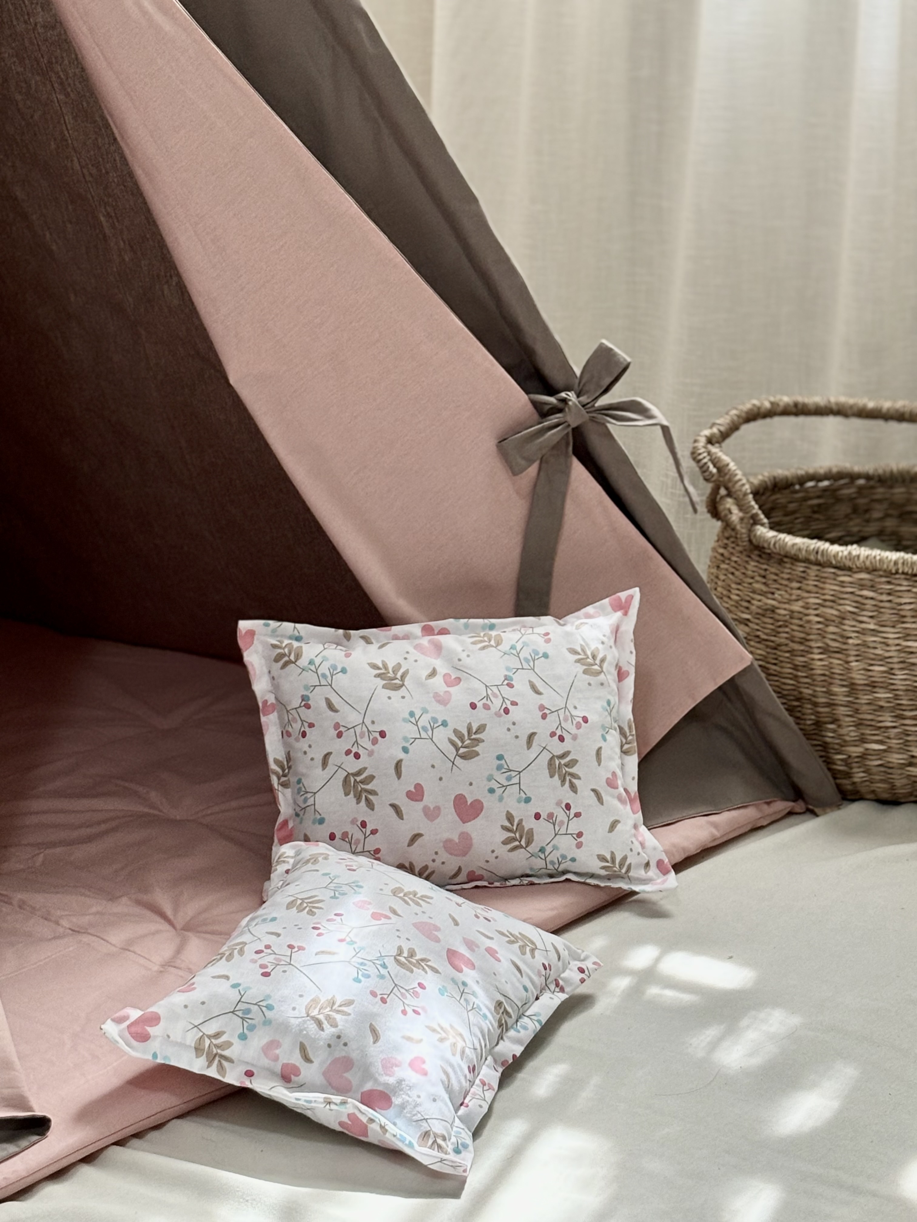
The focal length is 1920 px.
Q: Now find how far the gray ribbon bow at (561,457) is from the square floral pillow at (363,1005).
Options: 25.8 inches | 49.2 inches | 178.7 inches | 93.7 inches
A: 25.8 inches
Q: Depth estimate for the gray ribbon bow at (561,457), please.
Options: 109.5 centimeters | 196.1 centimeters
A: 196.1 centimeters
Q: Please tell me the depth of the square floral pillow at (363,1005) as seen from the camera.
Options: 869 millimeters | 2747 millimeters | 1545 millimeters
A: 1545 millimeters
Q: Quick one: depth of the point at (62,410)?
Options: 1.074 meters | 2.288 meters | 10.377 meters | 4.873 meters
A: 2.288 meters
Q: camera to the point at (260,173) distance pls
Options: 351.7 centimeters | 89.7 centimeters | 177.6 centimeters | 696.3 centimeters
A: 177.6 centimeters
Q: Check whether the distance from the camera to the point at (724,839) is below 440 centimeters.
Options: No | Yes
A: Yes
